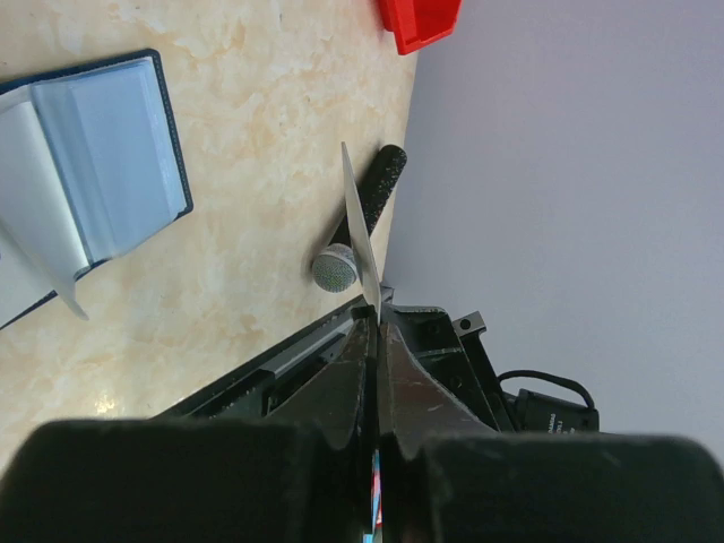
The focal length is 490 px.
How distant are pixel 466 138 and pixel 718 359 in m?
0.500

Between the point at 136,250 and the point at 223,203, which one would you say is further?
the point at 223,203

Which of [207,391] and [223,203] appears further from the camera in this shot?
[207,391]

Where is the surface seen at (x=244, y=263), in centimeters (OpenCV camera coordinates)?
(-10.1, -0.7, 42.7)

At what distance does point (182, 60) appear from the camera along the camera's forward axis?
0.310 metres

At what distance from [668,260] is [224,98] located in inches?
25.70

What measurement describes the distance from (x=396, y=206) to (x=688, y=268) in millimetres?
450

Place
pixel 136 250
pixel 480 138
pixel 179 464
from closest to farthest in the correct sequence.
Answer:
pixel 179 464
pixel 136 250
pixel 480 138

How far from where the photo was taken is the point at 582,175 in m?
0.717

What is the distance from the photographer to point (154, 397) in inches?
14.12

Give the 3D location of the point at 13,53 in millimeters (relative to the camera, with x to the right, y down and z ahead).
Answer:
(-155, -97, 219)

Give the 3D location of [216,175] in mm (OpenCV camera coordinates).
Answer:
(-108, -71, 366)

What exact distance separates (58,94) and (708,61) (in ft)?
2.455

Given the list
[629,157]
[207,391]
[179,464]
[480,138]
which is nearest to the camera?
[179,464]

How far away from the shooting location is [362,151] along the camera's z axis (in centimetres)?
61.1

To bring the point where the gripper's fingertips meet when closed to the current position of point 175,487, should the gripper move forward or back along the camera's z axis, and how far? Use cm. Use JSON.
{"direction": "back", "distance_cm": 11.8}

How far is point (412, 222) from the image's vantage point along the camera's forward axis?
83.2 centimetres

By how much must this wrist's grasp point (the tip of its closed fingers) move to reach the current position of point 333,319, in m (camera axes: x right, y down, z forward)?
(-0.041, 0.044, 0.498)

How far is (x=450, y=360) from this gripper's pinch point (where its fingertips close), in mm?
117

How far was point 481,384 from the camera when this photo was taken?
264 mm

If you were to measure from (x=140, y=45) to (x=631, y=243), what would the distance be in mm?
686

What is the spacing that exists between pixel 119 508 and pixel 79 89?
26.3 centimetres

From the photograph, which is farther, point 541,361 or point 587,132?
point 541,361

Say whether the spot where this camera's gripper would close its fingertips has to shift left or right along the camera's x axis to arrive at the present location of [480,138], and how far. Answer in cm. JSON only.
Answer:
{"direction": "right", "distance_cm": 18.1}

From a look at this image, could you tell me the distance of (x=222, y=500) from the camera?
0.099ft

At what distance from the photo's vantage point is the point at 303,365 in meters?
0.570

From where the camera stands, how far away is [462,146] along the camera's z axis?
0.773 meters
